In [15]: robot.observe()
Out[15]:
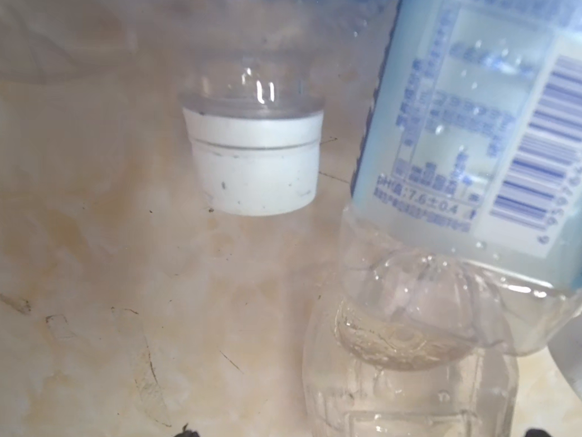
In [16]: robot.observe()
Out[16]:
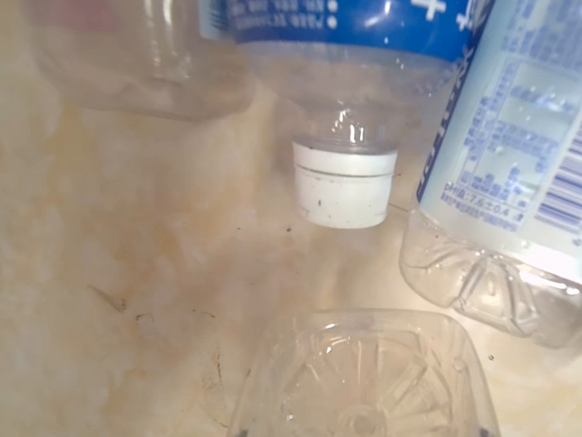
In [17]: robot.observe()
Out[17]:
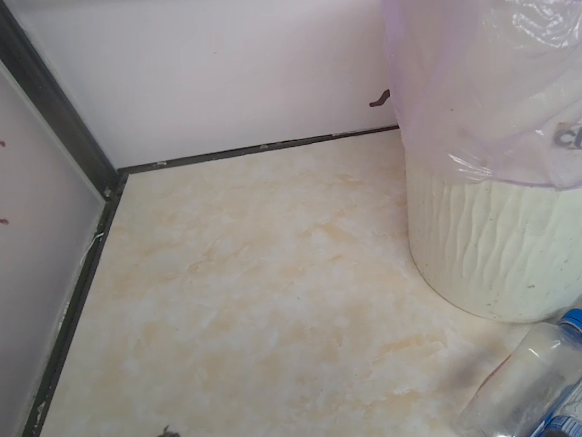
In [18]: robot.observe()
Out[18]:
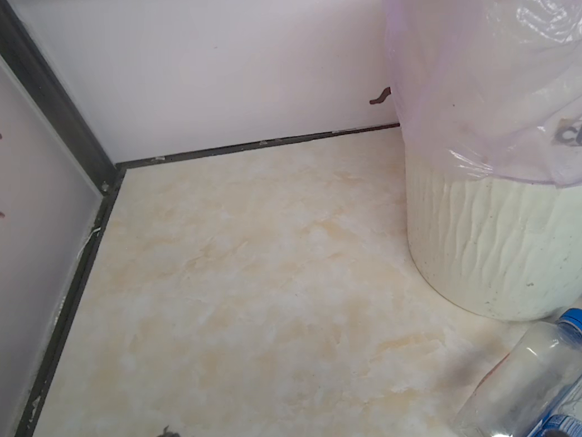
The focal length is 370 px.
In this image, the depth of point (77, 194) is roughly 64.0 cm.
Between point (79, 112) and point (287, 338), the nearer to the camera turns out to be point (287, 338).
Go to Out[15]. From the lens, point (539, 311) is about 6.9 cm away.
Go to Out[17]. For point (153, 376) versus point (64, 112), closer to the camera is point (153, 376).
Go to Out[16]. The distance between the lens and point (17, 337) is 24.4 cm.
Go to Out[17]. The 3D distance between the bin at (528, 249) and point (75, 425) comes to 44.8 cm.
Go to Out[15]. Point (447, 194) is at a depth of 6.4 cm.
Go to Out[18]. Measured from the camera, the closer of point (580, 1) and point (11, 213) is point (580, 1).
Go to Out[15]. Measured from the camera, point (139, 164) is 14.4 cm away.
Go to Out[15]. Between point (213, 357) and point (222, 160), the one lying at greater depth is point (213, 357).
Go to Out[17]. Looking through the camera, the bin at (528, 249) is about 27.0 cm away.
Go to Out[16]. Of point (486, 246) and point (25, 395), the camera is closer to point (486, 246).
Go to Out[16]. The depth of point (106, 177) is 18.8 cm.
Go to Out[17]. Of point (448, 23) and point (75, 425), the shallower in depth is point (448, 23).
